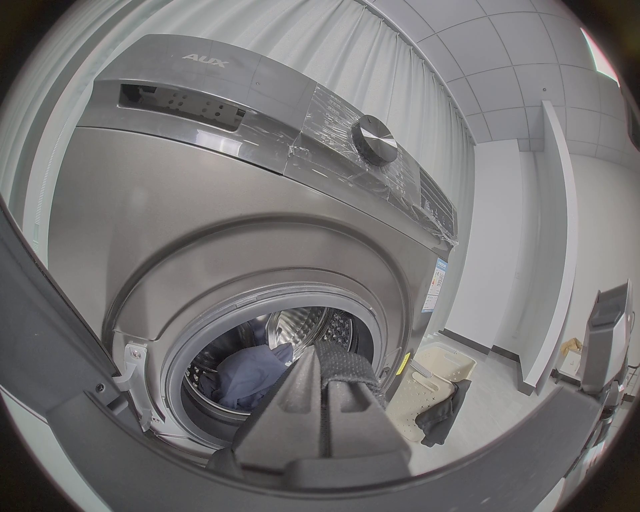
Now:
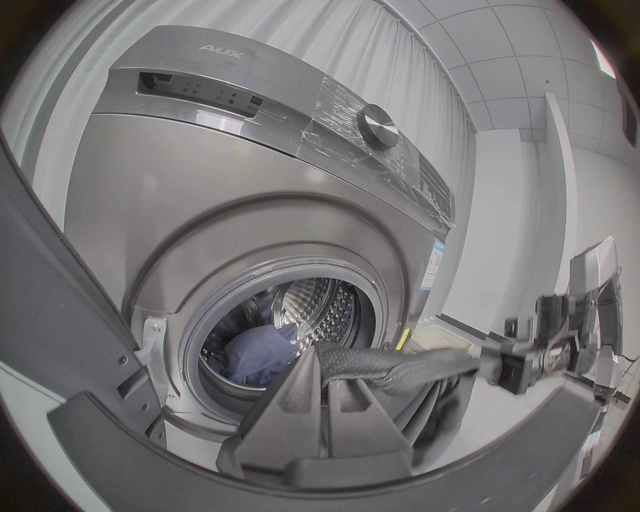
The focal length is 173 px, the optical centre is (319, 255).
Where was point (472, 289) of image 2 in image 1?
[474, 303]
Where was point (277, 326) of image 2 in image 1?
[272, 346]
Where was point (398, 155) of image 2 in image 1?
[398, 170]
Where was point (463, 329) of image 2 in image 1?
[465, 343]
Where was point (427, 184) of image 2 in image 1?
[429, 201]
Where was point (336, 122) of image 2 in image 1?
[328, 135]
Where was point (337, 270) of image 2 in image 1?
[331, 298]
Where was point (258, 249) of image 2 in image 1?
[241, 276]
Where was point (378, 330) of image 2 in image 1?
[376, 357]
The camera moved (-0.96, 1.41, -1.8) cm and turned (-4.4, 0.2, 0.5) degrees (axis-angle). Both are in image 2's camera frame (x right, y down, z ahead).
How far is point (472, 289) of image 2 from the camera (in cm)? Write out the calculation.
Match in image 1: (474, 303)
Lens distortion: too large to triangulate
Depth by eye ≈ 168.5 cm
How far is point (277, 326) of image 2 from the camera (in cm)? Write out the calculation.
Match in image 1: (272, 346)
Lens distortion: too large to triangulate
Depth by eye ≈ 51.6 cm
